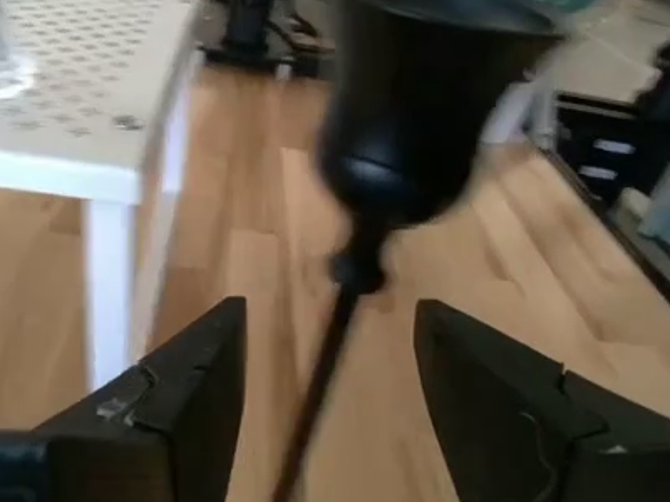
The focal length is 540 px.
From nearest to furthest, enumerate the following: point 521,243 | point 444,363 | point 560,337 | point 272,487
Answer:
point 444,363, point 272,487, point 560,337, point 521,243

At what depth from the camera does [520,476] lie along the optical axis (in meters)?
0.07

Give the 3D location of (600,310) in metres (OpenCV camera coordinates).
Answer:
(0.221, 0.050, 0.477)

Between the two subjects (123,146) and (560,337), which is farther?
(560,337)

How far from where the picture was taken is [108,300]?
20.6cm

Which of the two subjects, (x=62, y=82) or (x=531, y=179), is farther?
(x=531, y=179)

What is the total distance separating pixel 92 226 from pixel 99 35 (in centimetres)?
12.6

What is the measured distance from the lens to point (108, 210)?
0.18m

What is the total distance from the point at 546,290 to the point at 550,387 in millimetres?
434

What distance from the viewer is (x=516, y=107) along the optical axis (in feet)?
2.25

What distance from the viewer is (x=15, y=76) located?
19.2 cm

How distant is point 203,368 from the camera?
0.240 feet

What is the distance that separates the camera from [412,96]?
7.3 cm

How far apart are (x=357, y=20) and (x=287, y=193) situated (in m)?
0.42

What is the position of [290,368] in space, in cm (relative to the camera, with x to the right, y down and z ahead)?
(-2.8, 7.3, 33.7)

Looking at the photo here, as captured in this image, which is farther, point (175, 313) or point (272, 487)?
point (175, 313)

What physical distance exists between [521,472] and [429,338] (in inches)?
1.21

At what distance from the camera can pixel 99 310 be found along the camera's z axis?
0.21 metres

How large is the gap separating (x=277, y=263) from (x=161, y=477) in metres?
0.36

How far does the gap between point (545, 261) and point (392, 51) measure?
482 mm

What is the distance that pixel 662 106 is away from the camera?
80.7 centimetres

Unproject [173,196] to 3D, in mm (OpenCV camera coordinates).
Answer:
(-131, -44, 427)

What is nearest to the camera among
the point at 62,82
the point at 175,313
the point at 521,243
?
the point at 62,82
